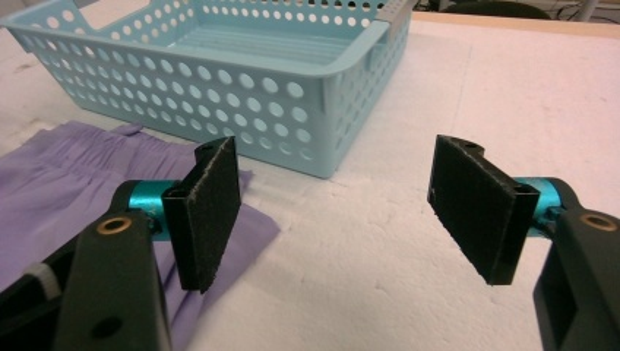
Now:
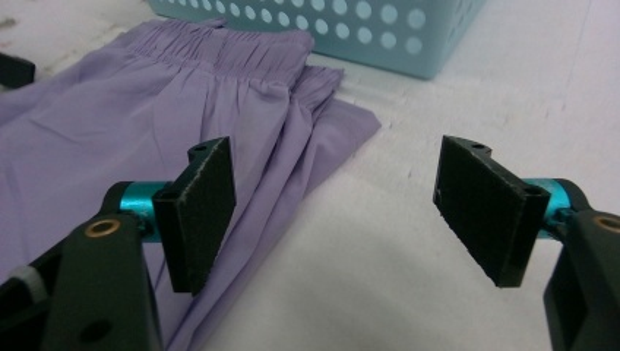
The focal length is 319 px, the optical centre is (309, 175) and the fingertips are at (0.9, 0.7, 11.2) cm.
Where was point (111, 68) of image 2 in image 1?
[18, 181]
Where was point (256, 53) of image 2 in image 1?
[165, 164]
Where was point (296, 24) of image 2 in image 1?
[207, 129]
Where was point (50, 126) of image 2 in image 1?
out of view
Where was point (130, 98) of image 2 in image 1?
[34, 215]
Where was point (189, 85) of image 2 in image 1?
[98, 198]
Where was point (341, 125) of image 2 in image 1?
[239, 236]
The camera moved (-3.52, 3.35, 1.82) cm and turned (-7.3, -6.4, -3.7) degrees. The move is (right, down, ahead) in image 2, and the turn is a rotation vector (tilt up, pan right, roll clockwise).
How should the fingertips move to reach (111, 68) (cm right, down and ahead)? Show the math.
Match in image 1: (18, 181)
Lens distortion: small
With the camera's turn undone = (18, 181) rotated by (7.3, 6.4, 3.7) degrees = (77, 125)
Disparity in y = 125 - 68 = 57 px
Pixels from centre = 125 - 175 = -50 px
Depth = (focal length × move down - pixels from centre × move ahead) / disparity = (319 × 3.35 - (-50) × 1.82) / 57 = (1068.65 - (-91)) / 57 = 1159.65 / 57 = 20.3 cm
Right of the camera = (x - centre x) × depth / focal length = (111 - 309) × 20.3 / 319 = -12.6 cm
Down from the camera = (y - centre y) × depth / focal length = (68 - 175) × 20.3 / 319 = -6.8 cm
From the fingertips = (right, down, depth) - fingertips = (-12.6, -6.8, 20.3) - (0.9, 0.7, 11.2) = (-13.5, -7.5, 9.1) cm
Between the fingers? no
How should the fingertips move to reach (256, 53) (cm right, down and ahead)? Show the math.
Match in image 1: (165, 164)
Lens distortion: small
With the camera's turn undone = (165, 164) rotated by (7.3, 6.4, 3.7) degrees = (207, 116)
Disparity in y = 116 - 53 = 63 px
Pixels from centre = 116 - 175 = -59 px
Depth = (focal length × move down - pixels from centre × move ahead) / disparity = (319 × 3.35 - (-59) × 1.82) / 63 = (1068.65 - (-107.38)) / 63 = 1176.03 / 63 = 18.7 cm
Right of the camera = (x - centre x) × depth / focal length = (256 - 309) × 18.7 / 319 = -3.1 cm
Down from the camera = (y - centre y) × depth / focal length = (53 - 175) × 18.7 / 319 = -7.2 cm
From the fingertips = (right, down, depth) - fingertips = (-3.1, -7.2, 18.7) - (0.9, 0.7, 11.2) = (-4.0, -7.9, 7.5) cm
Between the fingers? no
